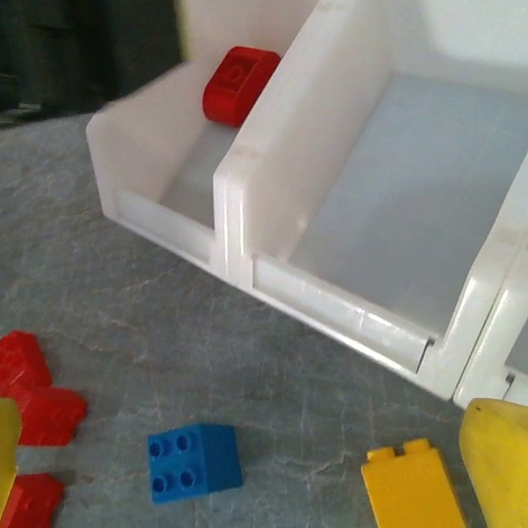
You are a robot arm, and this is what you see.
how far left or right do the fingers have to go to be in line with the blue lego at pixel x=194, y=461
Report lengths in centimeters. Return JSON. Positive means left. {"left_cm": 2.2}
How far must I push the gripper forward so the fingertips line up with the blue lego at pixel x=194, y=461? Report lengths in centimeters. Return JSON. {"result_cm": 7.6}
